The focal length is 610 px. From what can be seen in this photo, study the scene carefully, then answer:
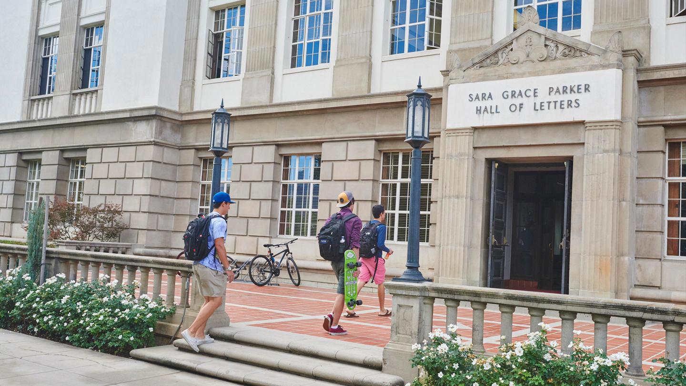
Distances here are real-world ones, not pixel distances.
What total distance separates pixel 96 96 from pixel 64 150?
2.62 meters

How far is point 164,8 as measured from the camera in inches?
813

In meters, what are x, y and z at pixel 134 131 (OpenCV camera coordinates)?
(-7.15, -2.10, 20.92)

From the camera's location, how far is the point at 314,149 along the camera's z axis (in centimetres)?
1798

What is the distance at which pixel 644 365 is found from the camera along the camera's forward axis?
7305mm

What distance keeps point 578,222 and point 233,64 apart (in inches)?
499

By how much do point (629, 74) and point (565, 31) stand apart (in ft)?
7.51

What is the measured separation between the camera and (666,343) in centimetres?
550

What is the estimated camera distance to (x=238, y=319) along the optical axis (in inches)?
394

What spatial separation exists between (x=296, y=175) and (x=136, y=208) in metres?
5.98

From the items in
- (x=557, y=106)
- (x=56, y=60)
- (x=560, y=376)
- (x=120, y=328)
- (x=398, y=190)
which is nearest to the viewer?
(x=560, y=376)

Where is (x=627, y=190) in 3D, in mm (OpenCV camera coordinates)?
(5713, -43, 12281)

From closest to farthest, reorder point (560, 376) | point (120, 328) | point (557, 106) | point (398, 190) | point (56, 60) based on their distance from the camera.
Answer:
point (560, 376)
point (120, 328)
point (557, 106)
point (398, 190)
point (56, 60)

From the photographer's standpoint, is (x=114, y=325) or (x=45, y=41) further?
(x=45, y=41)

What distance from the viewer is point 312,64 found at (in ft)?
60.8

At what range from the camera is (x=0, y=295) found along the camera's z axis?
35.8ft

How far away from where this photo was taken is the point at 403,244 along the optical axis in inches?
632

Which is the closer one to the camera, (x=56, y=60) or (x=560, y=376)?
(x=560, y=376)

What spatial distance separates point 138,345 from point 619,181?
951 centimetres

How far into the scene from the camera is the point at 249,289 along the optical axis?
1554cm

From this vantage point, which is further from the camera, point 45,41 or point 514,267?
point 45,41

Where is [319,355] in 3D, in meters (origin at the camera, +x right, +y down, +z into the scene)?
(-0.29, 2.04, 7.65)

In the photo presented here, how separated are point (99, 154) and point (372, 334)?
16115 mm
